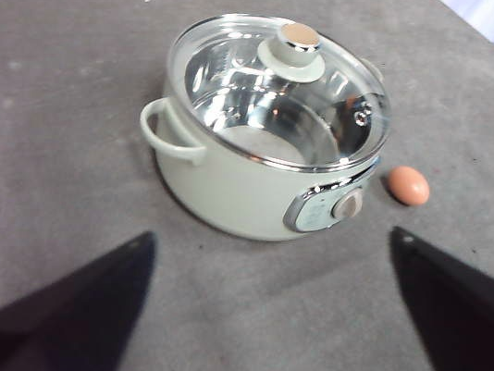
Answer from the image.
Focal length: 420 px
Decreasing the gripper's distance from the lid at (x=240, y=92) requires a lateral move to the left.
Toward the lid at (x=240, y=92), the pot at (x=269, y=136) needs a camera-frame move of 34 mm left, 51 mm up and 45 mm back.
